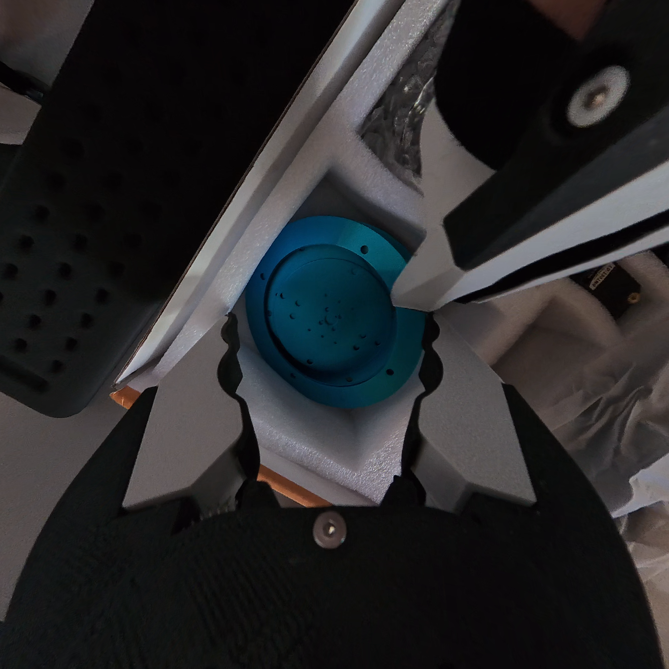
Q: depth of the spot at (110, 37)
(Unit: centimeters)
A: 14 centimeters
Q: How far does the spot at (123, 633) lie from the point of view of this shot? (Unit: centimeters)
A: 4 centimeters
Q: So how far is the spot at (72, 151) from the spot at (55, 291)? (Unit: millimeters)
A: 83 millimeters
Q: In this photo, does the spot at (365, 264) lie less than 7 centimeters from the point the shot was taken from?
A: no
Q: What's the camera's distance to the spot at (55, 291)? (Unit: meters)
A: 0.17 meters
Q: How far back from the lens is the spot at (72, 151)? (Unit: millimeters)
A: 152 millimeters
